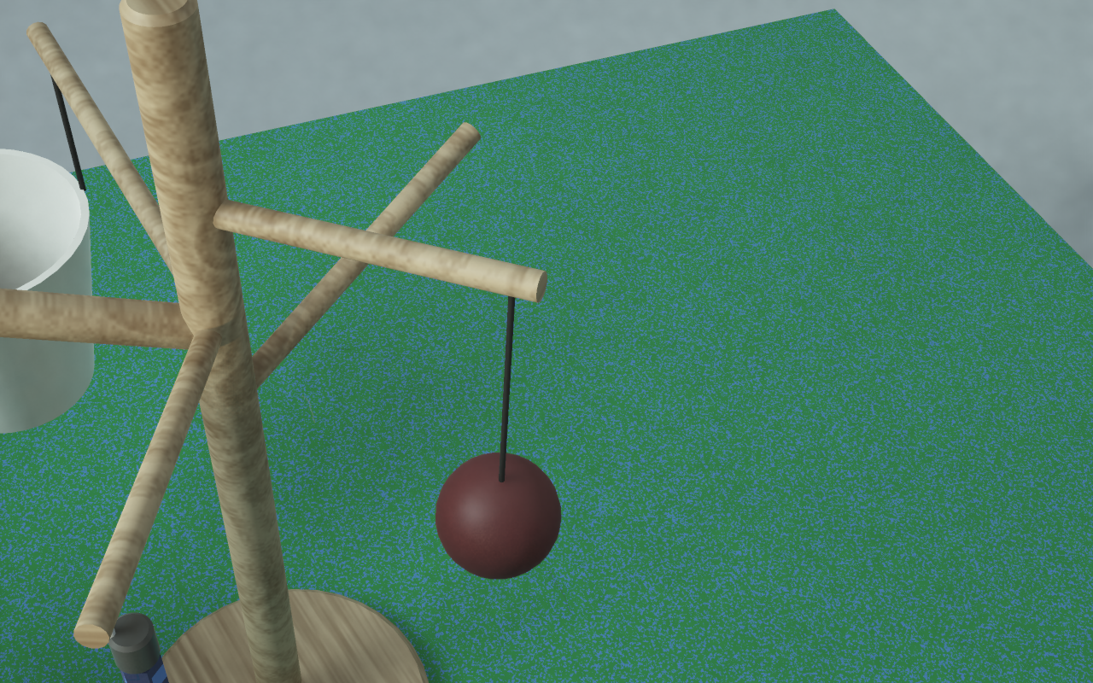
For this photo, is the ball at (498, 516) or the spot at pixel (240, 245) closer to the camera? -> the ball at (498, 516)
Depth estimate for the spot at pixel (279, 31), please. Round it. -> 207 centimeters
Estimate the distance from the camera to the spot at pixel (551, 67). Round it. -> 205 centimeters
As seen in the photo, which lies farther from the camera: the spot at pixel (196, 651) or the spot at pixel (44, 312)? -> the spot at pixel (196, 651)
